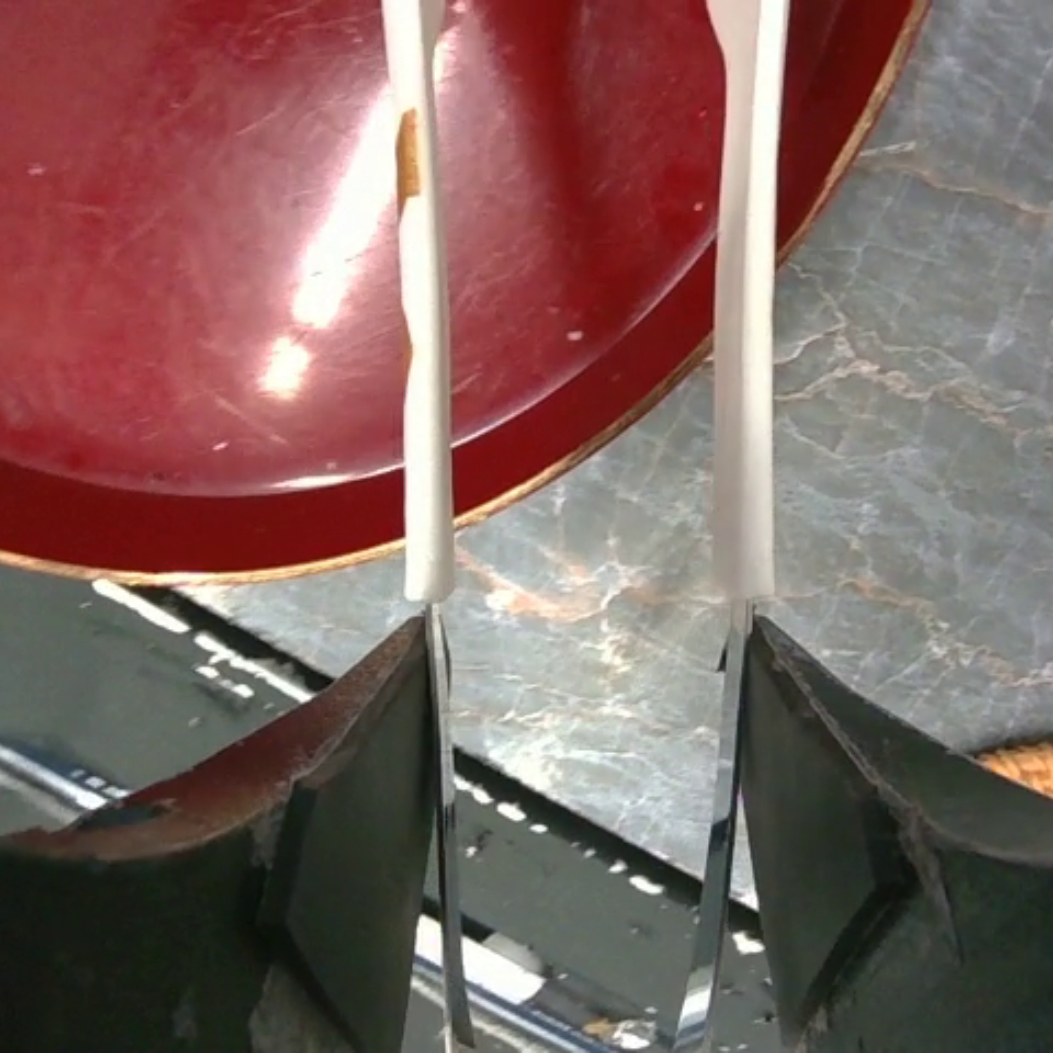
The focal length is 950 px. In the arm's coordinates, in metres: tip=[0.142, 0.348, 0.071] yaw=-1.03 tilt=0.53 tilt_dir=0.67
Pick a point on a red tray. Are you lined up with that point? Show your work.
Red tray: at (40, 268)
Spot straight below the gripper: (616, 501)
Gap right in the image ≈ -0.122 m
Gap up in the image ≈ 0.050 m
Image right, in the arm's axes = (cos(yaw), sin(yaw)) = (cos(-1.03), sin(-1.03)) = (0.515, -0.857)
Image up, in the arm's axes = (-sin(yaw), cos(yaw)) = (0.857, 0.515)
Move = gap right × image right + gap up × image up = -0.122 × (0.515, -0.857) + 0.050 × (0.857, 0.515) = (-0.020, 0.130) m
Goal = tip + move = (0.142, 0.348) + (-0.020, 0.130) = (0.122, 0.478) m
Length of the move = √((-0.020)² + 0.130²) = 0.132 m
Lined up (within 0.02 m)? 0.132 ≥ 0.02, so no
